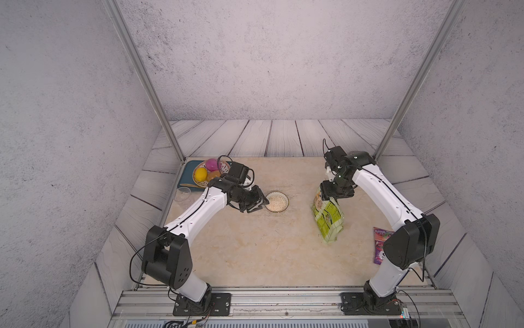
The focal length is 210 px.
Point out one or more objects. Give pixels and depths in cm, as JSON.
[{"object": "clear drinking glass", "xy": [181, 193], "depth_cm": 103.0}, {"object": "aluminium base rail", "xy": [246, 304], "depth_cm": 75.8}, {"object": "yellow toy lemon", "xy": [201, 173], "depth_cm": 109.4}, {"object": "patterned fruit plate", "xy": [225, 164], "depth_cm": 116.2}, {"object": "magenta toy fruit", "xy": [211, 164], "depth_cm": 111.7}, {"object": "teal placemat", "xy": [185, 177], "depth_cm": 113.7}]
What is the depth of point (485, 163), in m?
0.644
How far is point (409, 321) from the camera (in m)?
0.709
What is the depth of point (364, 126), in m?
1.114
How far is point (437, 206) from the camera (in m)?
0.834
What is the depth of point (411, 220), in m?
0.462
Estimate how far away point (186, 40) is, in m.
0.805
